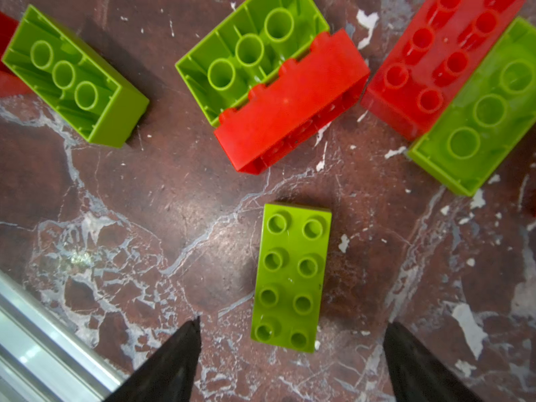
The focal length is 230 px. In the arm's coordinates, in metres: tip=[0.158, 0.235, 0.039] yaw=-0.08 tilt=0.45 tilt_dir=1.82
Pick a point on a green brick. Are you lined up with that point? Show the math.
Green brick: at (269, 31)
Spot straight below the gripper: (290, 315)
Offset right in the image ≈ -0.009 m
Offset up in the image ≈ 0.121 m
Image right, in the arm's axes = (cos(yaw), sin(yaw)) = (cos(-0.08), sin(-0.08)) = (0.997, -0.080)
Image up, in the arm's axes = (-sin(yaw), cos(yaw)) = (0.080, 0.997)
Move = offset right · image right + offset up · image up = -0.009 · (0.997, -0.080) + 0.121 · (0.080, 0.997) = (0.001, 0.121) m
Goal = tip + move = (0.158, 0.235) + (0.001, 0.121) = (0.159, 0.356) m
Distance to move = √(0.001² + 0.121²) = 0.121 m
Lined up (within 0.02 m)? 0.121 ≥ 0.02, so no
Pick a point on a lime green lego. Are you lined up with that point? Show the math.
Lime green lego: at (528, 67)
Spot straight below the gripper: (290, 315)
Offset right in the image ≈ 0.099 m
Offset up in the image ≈ 0.102 m
Image right, in the arm's axes = (cos(yaw), sin(yaw)) = (cos(-0.08), sin(-0.08)) = (0.997, -0.080)
Image up, in the arm's axes = (-sin(yaw), cos(yaw)) = (0.080, 0.997)
Move = offset right · image right + offset up · image up = 0.099 · (0.997, -0.080) + 0.102 · (0.080, 0.997) = (0.107, 0.094) m
Goal = tip + move = (0.158, 0.235) + (0.107, 0.094) = (0.265, 0.329) m
Distance to move = √(0.107² + 0.094²) = 0.142 m
Lined up (within 0.02 m)? 0.142 ≥ 0.02, so no
